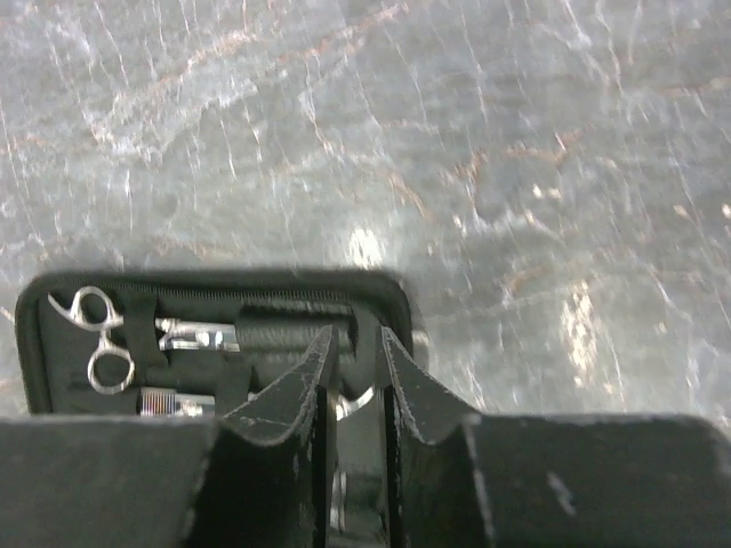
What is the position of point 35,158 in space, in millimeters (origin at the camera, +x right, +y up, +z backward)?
(-178, 64, -240)

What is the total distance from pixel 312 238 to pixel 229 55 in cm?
8.9

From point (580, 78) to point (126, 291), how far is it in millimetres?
217

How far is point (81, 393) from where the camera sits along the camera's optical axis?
0.25 m

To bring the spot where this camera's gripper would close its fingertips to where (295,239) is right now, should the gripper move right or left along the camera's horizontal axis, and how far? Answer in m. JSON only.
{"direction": "left", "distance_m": 0.029}

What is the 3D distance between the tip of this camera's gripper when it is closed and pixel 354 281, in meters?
0.05

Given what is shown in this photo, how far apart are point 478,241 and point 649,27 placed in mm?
90

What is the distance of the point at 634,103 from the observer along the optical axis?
0.500 ft

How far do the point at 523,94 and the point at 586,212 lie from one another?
0.161ft

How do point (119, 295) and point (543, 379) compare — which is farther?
point (119, 295)

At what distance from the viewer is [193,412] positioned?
0.727 feet

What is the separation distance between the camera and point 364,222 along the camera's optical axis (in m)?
0.19

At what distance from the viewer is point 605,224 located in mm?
161

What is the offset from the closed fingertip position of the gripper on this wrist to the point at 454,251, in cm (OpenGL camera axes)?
(3.8, 3.0, -3.0)

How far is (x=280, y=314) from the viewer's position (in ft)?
0.65

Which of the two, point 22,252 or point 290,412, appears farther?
point 22,252

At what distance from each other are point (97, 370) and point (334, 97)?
0.612ft

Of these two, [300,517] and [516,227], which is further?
[516,227]

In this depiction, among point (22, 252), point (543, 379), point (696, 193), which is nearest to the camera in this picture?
point (696, 193)

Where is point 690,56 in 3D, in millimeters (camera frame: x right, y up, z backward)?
(108, 72, -146)

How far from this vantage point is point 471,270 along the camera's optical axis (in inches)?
7.02

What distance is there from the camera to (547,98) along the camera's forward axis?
0.16 metres

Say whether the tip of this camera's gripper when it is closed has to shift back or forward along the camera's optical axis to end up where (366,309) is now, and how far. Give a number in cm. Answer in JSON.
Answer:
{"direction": "forward", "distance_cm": 3.8}

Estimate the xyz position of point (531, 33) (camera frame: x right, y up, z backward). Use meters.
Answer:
(0.060, 0.087, -0.159)

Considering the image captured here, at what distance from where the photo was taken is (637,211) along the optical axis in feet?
0.52

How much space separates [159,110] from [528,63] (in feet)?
0.54

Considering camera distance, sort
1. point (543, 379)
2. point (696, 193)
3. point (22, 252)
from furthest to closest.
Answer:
point (22, 252), point (543, 379), point (696, 193)
